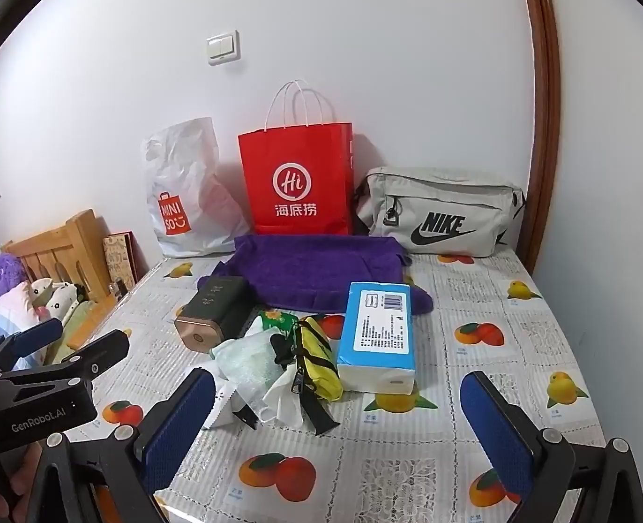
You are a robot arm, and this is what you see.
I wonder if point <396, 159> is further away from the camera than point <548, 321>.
yes
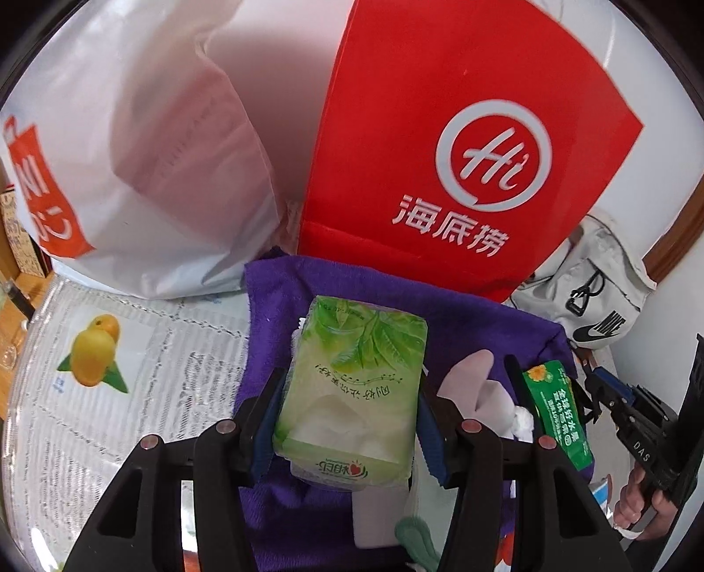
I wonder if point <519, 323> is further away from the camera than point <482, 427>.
yes
